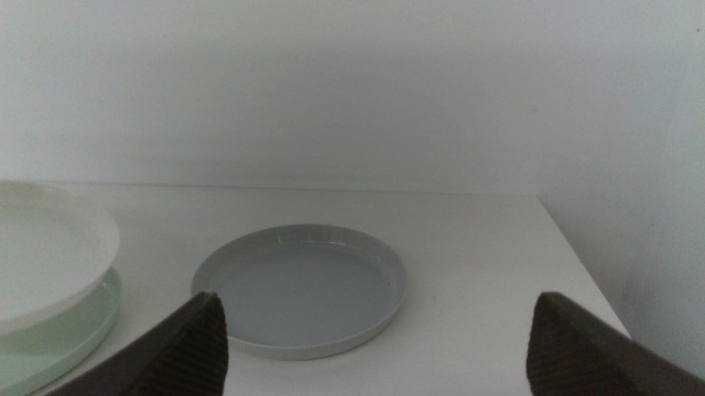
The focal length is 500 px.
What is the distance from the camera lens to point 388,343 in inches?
15.19

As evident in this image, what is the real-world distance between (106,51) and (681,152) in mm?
679

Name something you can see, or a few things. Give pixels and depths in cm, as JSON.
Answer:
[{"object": "grey bowl", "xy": [300, 289], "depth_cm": 44.7}, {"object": "white bowl", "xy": [50, 264], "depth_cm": 45.6}]

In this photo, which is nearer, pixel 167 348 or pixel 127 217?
pixel 167 348

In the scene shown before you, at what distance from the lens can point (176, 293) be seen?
0.440 m

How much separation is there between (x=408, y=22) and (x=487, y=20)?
0.088 m

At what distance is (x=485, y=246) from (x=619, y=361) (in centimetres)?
45.9

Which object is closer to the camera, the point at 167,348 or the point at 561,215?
the point at 167,348

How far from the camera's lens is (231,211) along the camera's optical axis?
597 millimetres

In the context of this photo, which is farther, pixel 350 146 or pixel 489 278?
pixel 350 146

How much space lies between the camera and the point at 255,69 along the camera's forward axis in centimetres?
59.5

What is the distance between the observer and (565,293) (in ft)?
1.494

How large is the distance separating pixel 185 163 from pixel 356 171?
0.729 ft

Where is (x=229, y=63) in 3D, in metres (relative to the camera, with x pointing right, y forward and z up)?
(-0.137, 0.592, 0.163)

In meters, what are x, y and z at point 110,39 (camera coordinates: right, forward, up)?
(-0.275, 0.587, 0.190)

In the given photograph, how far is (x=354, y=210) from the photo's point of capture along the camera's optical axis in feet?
1.996

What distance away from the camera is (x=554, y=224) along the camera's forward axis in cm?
58.4

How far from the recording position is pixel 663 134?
0.604m
